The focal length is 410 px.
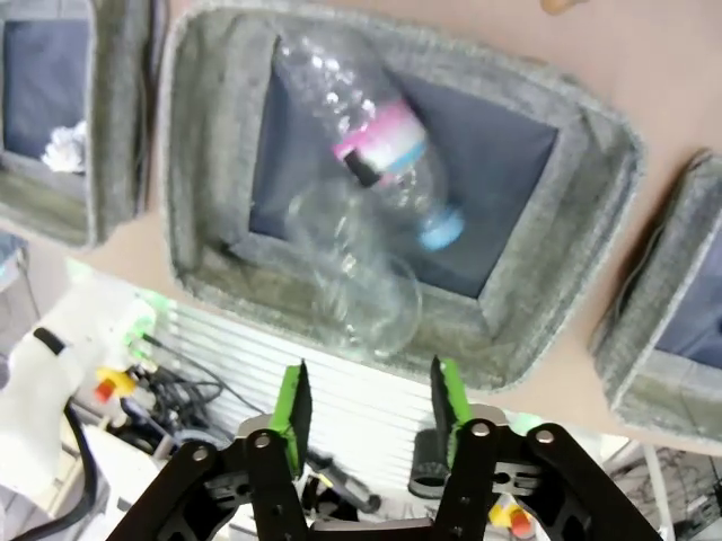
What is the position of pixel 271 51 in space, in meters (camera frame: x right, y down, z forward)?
(-0.061, -0.160, 0.255)

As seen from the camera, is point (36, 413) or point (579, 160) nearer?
point (579, 160)

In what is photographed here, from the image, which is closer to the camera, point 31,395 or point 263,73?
point 263,73

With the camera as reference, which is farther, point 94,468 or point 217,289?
point 94,468

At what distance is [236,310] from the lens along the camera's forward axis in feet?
1.003

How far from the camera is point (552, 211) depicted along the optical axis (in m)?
0.277

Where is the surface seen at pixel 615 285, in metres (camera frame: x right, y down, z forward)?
(0.222, 0.005, 0.311)

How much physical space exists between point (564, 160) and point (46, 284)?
8.110ft

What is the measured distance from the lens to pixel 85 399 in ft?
6.796

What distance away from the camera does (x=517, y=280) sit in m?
0.310

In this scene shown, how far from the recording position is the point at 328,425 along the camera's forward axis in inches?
28.08

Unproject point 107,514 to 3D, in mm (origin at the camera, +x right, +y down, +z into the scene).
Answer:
(-720, 672, 892)

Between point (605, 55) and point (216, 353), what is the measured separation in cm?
66.8

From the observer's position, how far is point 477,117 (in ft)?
0.860

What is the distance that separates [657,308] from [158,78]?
42.9cm

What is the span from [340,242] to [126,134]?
0.632 ft

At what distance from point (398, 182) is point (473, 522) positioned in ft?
0.712

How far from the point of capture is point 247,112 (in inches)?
11.20

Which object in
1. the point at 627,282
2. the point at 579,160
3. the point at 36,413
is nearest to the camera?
the point at 579,160

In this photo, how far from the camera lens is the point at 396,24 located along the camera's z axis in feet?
0.591

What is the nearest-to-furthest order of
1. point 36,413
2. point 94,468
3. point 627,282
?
point 627,282, point 36,413, point 94,468

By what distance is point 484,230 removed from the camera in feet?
1.007

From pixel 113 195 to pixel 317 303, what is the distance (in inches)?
7.65
